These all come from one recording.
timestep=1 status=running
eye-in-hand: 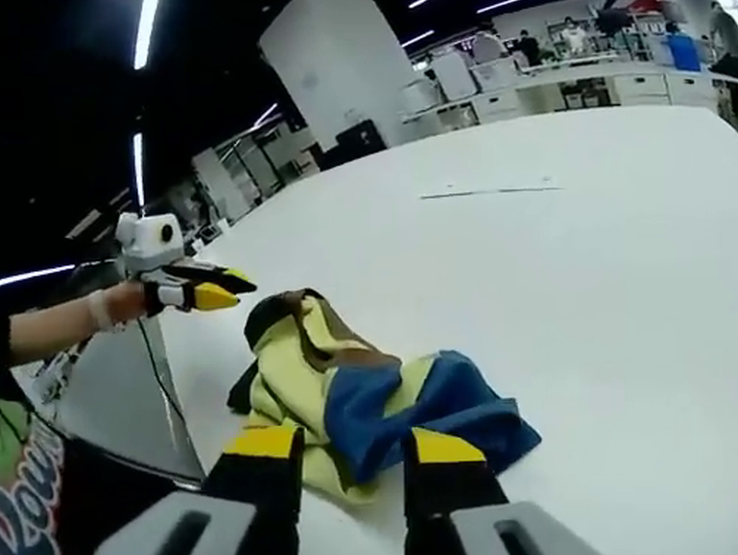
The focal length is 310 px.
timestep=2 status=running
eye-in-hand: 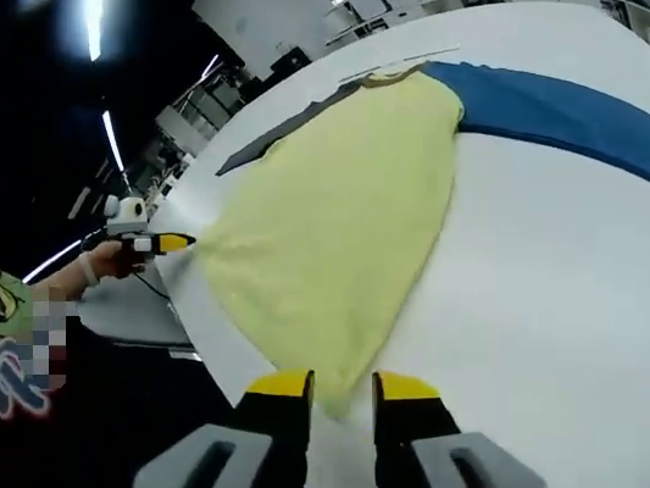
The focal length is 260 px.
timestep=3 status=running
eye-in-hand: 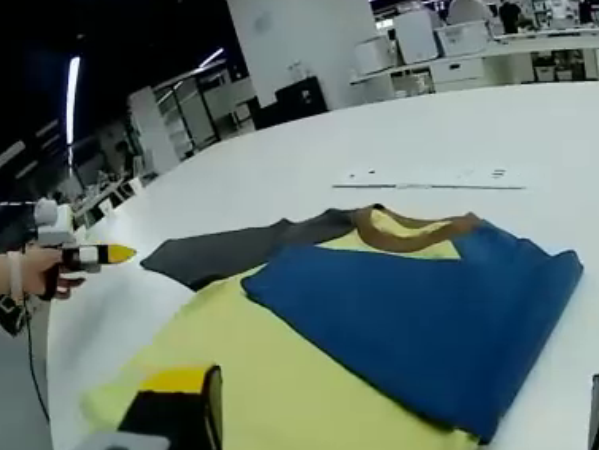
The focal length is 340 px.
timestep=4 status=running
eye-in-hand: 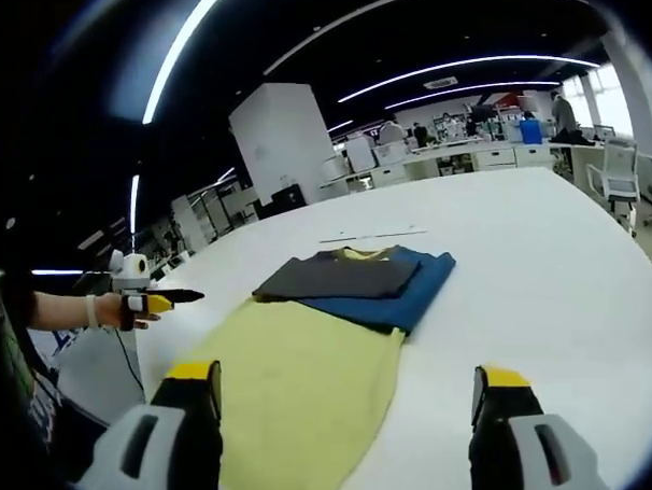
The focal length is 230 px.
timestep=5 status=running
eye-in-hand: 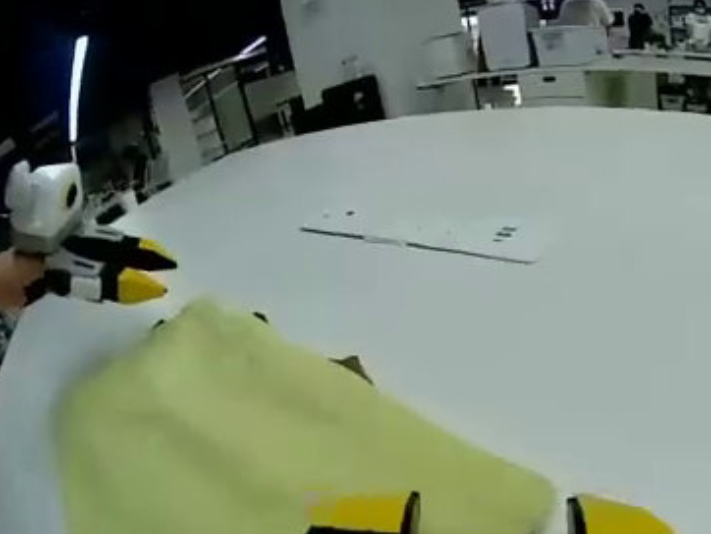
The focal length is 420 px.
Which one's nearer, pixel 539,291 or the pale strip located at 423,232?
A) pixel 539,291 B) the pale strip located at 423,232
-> A) pixel 539,291
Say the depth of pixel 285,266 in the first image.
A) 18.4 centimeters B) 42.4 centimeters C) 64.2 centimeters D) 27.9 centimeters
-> C) 64.2 centimeters
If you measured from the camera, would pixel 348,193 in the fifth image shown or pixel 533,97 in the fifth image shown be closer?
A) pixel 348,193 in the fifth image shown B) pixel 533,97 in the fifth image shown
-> A) pixel 348,193 in the fifth image shown
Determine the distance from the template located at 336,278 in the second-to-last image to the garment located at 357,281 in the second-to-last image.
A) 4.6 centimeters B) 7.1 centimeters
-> A) 4.6 centimeters
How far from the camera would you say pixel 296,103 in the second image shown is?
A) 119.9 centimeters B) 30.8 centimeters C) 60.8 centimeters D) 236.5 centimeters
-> C) 60.8 centimeters
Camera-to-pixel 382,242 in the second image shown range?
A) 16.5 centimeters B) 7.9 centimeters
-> A) 16.5 centimeters
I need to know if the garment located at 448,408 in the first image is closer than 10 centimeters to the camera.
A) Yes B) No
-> B) No
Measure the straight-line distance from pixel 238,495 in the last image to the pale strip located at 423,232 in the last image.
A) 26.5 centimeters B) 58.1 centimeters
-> A) 26.5 centimeters
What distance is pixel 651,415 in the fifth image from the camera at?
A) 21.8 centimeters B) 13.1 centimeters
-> B) 13.1 centimeters
